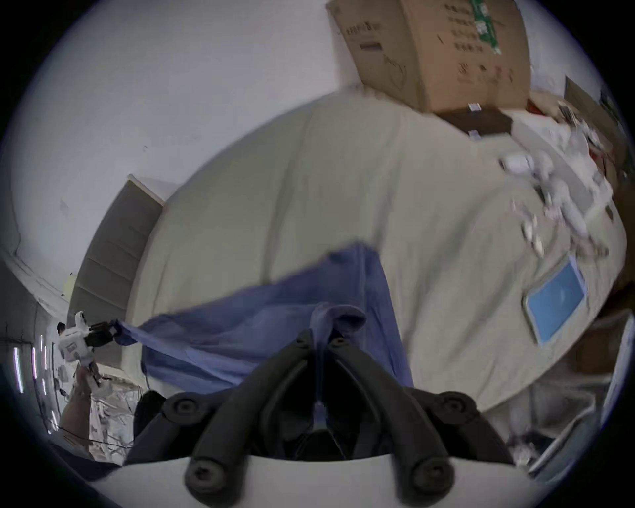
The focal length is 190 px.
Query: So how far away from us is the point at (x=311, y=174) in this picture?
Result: The point at (x=311, y=174) sits about 16.4 inches away.
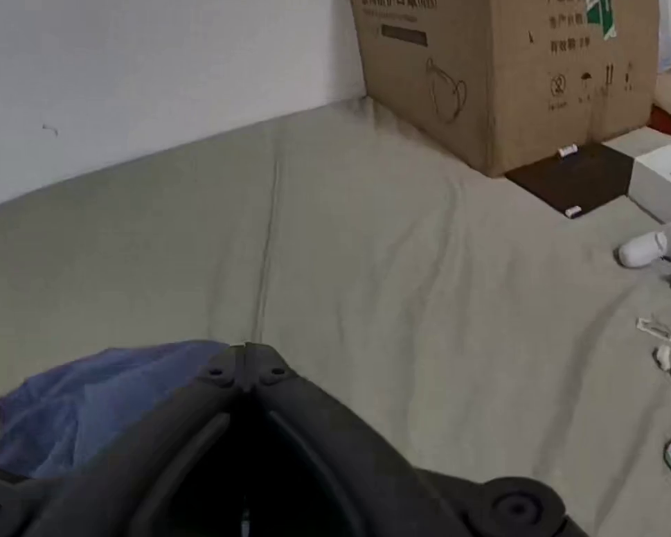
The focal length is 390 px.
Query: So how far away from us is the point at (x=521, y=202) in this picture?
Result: The point at (x=521, y=202) sits about 23.0 inches away.
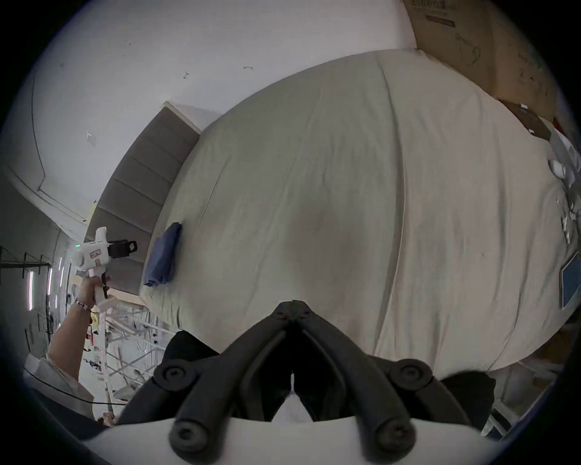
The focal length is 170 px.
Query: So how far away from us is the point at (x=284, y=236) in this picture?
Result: The point at (x=284, y=236) sits about 11.5 inches away.
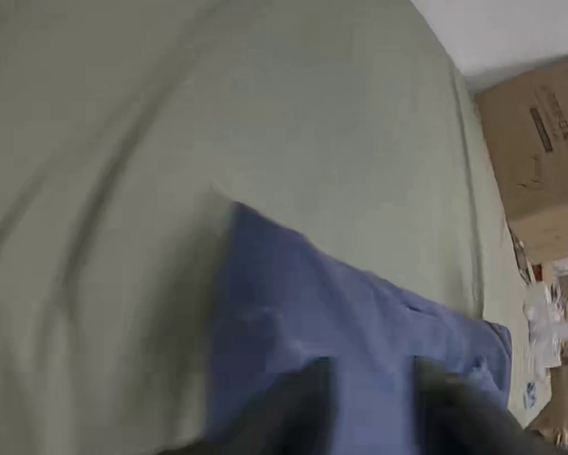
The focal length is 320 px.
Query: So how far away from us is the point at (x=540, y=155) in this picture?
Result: The point at (x=540, y=155) sits about 30.8 inches away.
